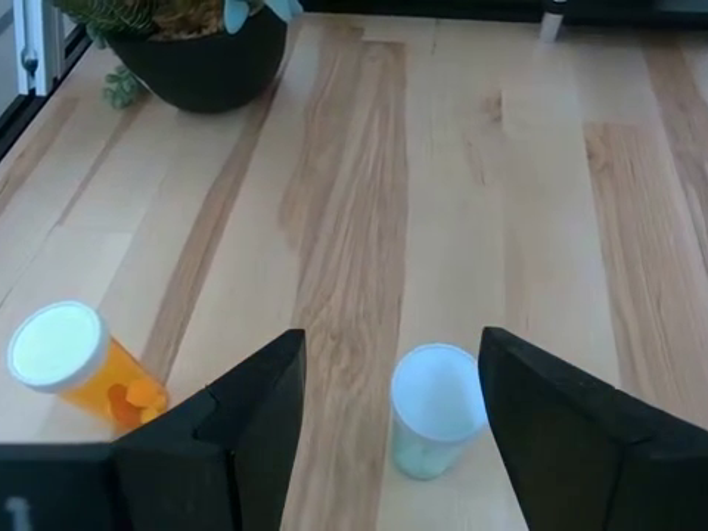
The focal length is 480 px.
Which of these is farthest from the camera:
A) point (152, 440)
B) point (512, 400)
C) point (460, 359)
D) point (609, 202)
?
point (609, 202)

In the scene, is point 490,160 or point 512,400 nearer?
point 512,400

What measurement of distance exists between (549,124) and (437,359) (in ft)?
0.633

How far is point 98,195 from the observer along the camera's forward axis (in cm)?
24.7

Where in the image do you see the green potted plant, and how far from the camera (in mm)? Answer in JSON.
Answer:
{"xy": [191, 53], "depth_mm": 231}

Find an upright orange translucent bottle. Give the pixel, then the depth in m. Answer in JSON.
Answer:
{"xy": [78, 366], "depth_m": 0.131}

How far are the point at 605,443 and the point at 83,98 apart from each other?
33.1cm

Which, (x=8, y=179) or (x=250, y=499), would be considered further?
(x=8, y=179)

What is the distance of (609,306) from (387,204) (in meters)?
0.110

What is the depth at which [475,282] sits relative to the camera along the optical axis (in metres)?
0.211

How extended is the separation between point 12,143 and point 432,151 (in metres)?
0.241

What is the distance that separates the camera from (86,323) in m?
0.137

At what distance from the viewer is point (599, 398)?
71mm

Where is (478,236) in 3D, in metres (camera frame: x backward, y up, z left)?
(-0.225, 0.014, -0.059)

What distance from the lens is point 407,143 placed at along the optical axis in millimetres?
261

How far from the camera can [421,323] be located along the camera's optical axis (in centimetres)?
20.1

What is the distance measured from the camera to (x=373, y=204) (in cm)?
23.8

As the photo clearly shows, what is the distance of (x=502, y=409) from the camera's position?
0.092 m

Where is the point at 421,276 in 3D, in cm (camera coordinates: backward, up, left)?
(-21.4, -0.5, -3.0)
